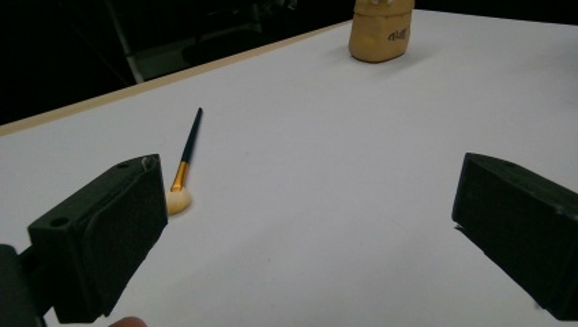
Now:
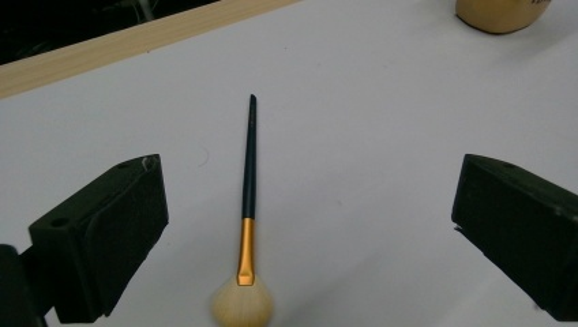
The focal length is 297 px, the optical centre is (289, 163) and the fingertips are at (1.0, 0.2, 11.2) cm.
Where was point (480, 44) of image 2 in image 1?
[367, 69]
